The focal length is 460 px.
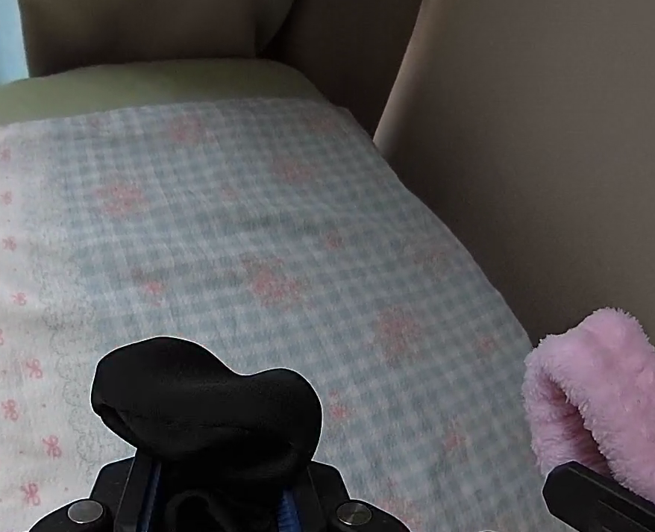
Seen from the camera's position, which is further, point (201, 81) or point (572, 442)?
point (201, 81)

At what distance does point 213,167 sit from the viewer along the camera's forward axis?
441 millimetres

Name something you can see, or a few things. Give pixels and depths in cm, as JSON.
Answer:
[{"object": "checked floral bedspread", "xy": [191, 242], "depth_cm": 37.6}, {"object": "bunched black sock", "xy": [210, 410], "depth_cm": 8.4}]

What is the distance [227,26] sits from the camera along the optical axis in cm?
57.0

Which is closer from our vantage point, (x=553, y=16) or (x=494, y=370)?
(x=494, y=370)

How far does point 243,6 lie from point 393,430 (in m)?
0.547

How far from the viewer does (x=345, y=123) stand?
1.811ft

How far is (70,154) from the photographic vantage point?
398 millimetres

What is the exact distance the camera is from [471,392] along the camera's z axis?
36.8 cm

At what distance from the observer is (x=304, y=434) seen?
0.291ft

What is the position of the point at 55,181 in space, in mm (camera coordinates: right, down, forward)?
(-250, -86, 374)

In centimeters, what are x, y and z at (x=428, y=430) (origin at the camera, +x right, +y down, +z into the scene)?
(8.3, 12.3, 33.6)

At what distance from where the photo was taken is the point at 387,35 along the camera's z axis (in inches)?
25.77

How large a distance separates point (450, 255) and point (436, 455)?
0.206 m

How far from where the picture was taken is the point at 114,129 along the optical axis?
43.7 centimetres

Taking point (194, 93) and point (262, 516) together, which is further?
point (194, 93)

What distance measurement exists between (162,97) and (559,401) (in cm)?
51.5

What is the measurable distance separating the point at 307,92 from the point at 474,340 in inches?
15.47
